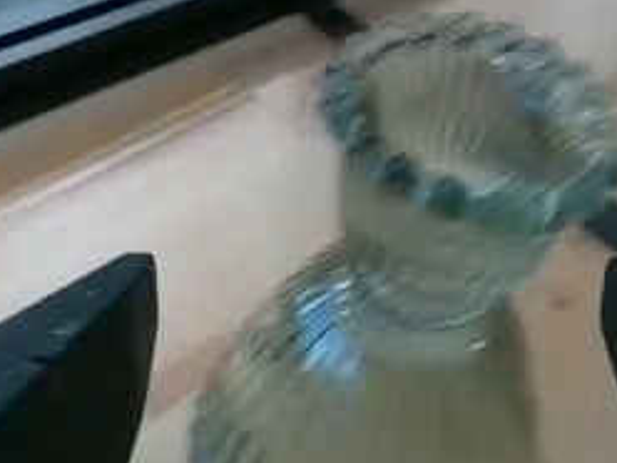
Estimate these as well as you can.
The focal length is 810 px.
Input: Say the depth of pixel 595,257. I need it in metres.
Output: Around 0.223 metres
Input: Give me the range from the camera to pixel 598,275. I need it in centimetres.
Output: Around 21.8 centimetres
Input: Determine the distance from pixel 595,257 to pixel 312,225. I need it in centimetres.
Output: Around 7.9 centimetres
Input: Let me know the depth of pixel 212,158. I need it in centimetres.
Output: Around 23.6 centimetres
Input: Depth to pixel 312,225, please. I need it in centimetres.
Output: Around 22.0 centimetres
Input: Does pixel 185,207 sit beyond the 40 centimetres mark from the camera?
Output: No
